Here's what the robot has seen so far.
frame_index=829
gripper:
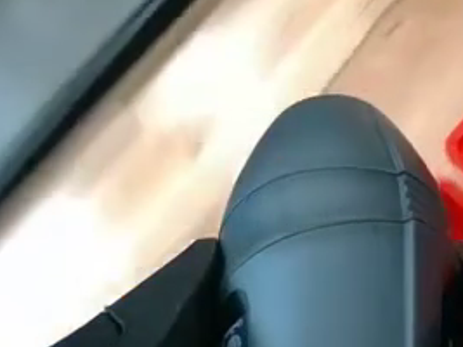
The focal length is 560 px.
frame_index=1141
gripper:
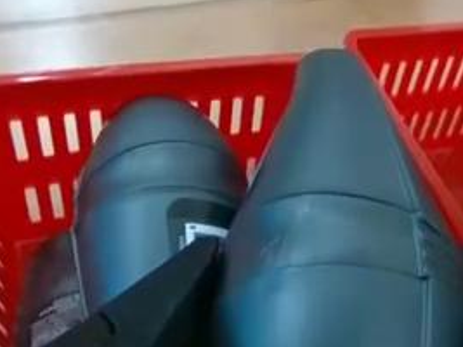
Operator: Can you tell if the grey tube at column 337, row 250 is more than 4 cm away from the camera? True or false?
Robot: True.
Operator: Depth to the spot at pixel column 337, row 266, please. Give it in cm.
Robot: 7.8
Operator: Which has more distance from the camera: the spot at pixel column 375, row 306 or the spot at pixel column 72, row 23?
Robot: spot at pixel column 72, row 23
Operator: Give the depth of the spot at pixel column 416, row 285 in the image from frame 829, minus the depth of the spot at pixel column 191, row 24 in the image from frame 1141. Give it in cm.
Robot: -16.0
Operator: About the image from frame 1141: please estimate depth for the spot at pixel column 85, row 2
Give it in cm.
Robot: 23.7
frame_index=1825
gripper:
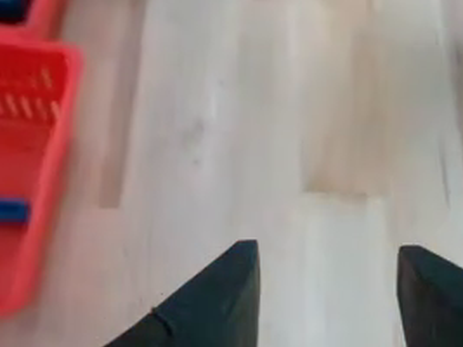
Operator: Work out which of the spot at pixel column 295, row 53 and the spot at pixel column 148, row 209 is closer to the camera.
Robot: spot at pixel column 148, row 209
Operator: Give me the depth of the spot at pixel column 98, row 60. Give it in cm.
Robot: 30.7
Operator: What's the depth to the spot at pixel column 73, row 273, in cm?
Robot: 26.0
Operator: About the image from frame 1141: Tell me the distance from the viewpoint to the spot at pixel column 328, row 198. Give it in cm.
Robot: 8.7
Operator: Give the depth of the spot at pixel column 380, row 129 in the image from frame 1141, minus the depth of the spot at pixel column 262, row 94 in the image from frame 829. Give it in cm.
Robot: -22.4
